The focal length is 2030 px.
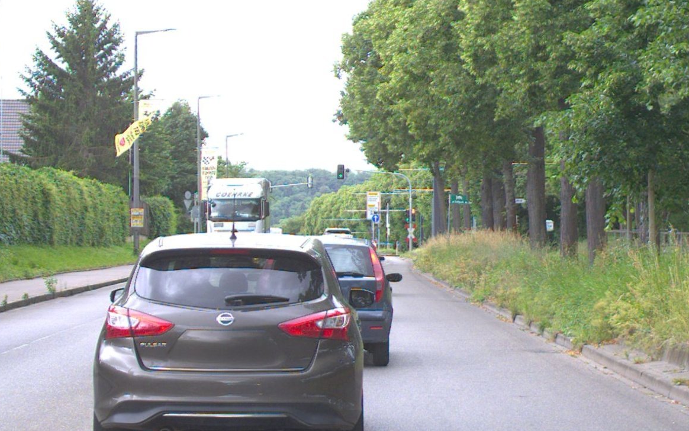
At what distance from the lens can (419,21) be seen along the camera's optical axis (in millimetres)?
61805

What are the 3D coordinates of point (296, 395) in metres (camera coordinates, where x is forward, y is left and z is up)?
(12.41, 0.29, -1.09)

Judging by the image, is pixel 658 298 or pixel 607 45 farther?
pixel 607 45

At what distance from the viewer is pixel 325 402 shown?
41.0ft

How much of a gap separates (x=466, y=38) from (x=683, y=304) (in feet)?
90.7

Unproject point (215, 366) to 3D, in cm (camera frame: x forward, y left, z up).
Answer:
(1254, 80, -93)

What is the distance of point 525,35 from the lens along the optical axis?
132ft

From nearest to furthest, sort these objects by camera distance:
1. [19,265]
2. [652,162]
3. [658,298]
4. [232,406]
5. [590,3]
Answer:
[232,406], [658,298], [652,162], [590,3], [19,265]

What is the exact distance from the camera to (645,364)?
22.8 metres

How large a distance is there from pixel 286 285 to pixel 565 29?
2757cm

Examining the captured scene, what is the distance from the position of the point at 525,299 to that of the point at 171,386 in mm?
27529

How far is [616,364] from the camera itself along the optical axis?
2445 cm

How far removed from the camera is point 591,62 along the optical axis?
39.9 meters

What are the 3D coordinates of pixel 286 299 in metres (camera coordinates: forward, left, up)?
(12.63, 0.36, -0.52)

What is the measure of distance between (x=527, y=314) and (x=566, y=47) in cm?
583

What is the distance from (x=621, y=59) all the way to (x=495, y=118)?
26292 mm

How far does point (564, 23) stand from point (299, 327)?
1081 inches

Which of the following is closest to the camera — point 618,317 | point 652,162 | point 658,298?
point 658,298

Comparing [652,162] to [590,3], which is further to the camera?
[590,3]

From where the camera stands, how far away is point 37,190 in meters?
73.1

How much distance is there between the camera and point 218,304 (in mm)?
12696

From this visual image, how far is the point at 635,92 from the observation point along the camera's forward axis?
1299 inches

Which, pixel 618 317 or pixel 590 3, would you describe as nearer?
pixel 618 317
